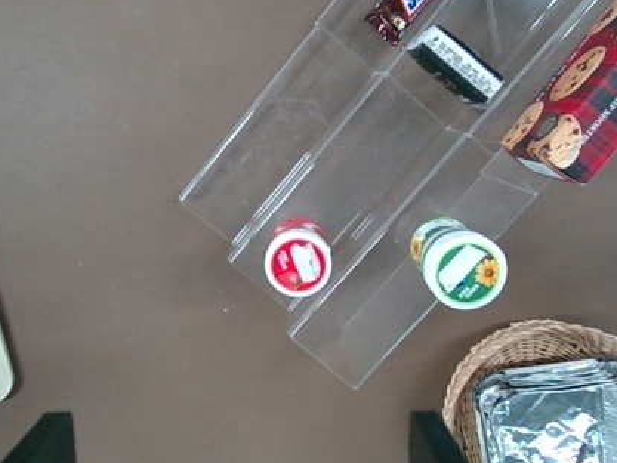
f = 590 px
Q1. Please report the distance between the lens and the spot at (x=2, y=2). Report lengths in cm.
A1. ~58.2 centimetres

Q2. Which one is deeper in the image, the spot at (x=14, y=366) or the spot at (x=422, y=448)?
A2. The spot at (x=14, y=366)

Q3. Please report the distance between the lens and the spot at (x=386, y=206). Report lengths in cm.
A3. ~62.5 centimetres

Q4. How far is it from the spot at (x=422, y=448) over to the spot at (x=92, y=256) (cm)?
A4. ~57.5 centimetres

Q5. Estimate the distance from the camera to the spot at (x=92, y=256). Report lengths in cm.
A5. ~63.9 centimetres

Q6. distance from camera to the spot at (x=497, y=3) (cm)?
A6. ~58.3 centimetres

